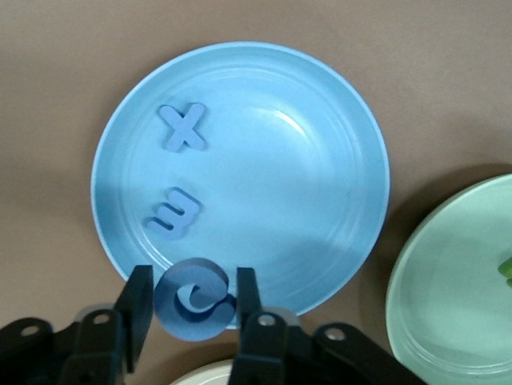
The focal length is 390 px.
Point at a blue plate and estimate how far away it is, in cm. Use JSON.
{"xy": [288, 177], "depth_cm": 27.8}
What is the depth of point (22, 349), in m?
0.100
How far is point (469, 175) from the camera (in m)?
0.290
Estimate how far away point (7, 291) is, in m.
0.290
